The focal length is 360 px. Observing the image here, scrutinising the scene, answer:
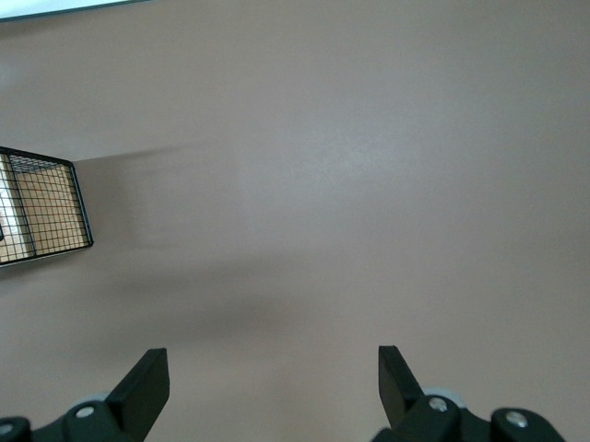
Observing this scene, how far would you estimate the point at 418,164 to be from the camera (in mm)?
641

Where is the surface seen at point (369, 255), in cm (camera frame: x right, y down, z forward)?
(13.1, 6.0, 65.2)

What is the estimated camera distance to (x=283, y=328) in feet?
2.171

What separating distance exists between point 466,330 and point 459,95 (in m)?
0.431

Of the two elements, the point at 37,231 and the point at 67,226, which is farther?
the point at 67,226

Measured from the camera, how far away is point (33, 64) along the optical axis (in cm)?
62.9

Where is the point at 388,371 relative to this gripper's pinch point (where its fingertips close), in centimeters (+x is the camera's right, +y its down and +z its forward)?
(4.4, -0.5, -3.4)

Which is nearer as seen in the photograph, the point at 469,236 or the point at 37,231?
the point at 37,231

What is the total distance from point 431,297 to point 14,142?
811 millimetres

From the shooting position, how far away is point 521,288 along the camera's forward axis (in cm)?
65.7

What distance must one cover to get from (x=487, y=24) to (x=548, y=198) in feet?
1.087

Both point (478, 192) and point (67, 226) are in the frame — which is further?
point (478, 192)

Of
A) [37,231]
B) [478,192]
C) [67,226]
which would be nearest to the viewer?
[37,231]

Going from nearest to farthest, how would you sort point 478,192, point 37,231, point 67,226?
point 37,231
point 67,226
point 478,192

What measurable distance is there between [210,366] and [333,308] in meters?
0.256

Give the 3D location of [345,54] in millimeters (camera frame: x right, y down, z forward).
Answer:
(85, -297, 628)

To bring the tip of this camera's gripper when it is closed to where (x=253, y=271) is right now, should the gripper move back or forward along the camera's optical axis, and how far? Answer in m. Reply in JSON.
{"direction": "forward", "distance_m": 0.491}

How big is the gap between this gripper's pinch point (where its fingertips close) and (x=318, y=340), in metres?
0.527

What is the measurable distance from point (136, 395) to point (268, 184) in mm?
539

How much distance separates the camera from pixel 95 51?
2.058 feet

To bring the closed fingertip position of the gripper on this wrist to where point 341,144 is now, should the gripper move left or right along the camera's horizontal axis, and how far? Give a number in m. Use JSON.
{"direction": "right", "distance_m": 0.090}

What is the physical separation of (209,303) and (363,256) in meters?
0.296

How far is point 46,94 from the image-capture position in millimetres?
632

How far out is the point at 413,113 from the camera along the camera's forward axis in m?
0.635

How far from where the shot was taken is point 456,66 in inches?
24.78

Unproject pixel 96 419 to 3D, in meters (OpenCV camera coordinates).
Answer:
(-0.057, 0.056, 0.100)

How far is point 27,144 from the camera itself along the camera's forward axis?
2.092 ft
